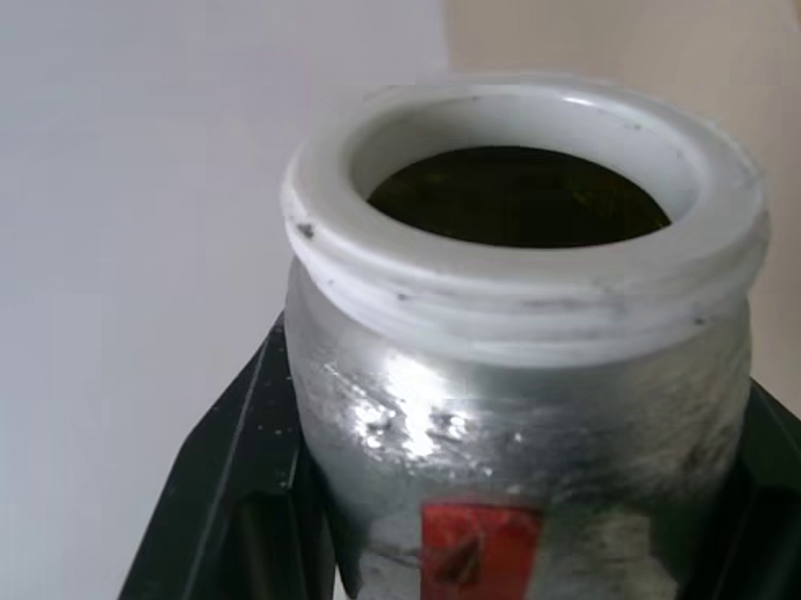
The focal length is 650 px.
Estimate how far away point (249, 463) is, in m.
0.062
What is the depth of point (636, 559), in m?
0.060
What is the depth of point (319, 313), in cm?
5.7
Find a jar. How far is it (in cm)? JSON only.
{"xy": [533, 407], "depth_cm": 5.2}
